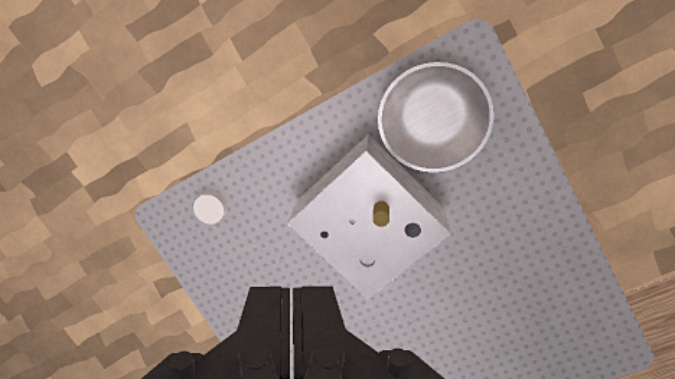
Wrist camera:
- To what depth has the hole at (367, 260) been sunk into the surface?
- Around 0.005m.
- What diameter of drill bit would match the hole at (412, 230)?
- Around 0.013m.
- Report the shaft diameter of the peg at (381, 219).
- Around 0.013m.
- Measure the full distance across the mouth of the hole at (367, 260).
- Around 0.012m.
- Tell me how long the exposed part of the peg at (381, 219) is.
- Around 0.021m.
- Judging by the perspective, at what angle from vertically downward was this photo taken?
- Around 22°.
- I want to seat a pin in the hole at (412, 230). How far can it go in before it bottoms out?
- Around 0.016m.
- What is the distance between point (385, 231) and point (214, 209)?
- Around 0.166m.
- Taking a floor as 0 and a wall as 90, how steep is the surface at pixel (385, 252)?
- Around 0°.
